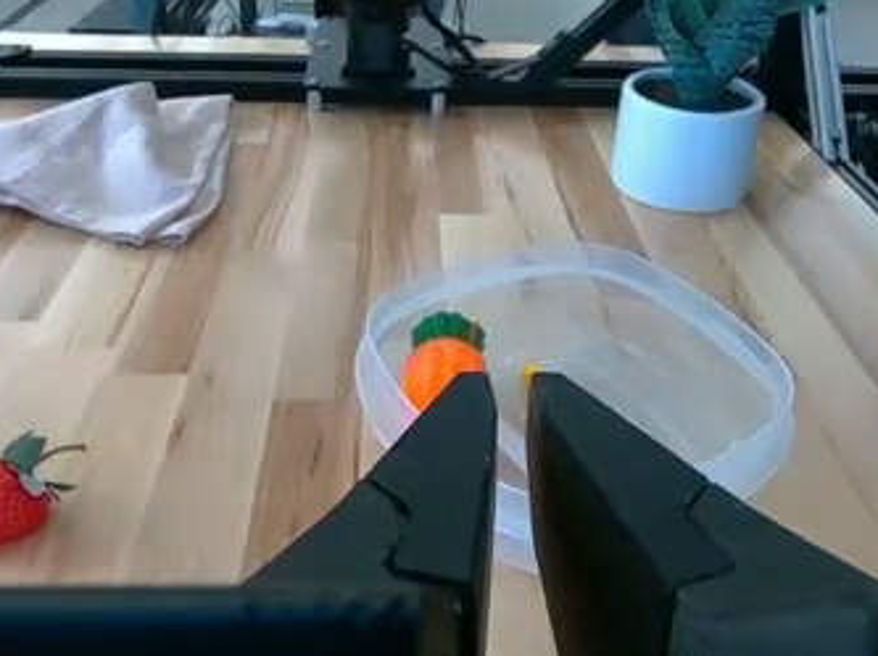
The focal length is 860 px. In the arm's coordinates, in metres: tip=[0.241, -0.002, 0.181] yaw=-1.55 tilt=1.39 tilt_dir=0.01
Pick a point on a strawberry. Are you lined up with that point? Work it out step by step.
Strawberry: pixel (9, 499)
Going straight down, the gripper lands: below the image
Offset right in the image ~ -0.174 m
Offset up in the image ~ 0.152 m
Image right, in the arm's axes = (cos(yaw), sin(yaw)) = (cos(-1.55), sin(-1.55)) = (0.021, -1.000)
Image up, in the arm's axes = (-sin(yaw), cos(yaw)) = (1.000, 0.021)
Move = offset right * image right + offset up * image up = -0.174 * (0.021, -1.000) + 0.152 * (1.000, 0.021) = (0.148, 0.177) m
New position = tip + move = (0.241, -0.002) + (0.148, 0.177) = (0.389, 0.175) m
Length of the move = sqrt(0.148**2 + 0.177**2) = 0.231 m
Lined up (within 0.02 m)? 0.231 >= 0.02, so no
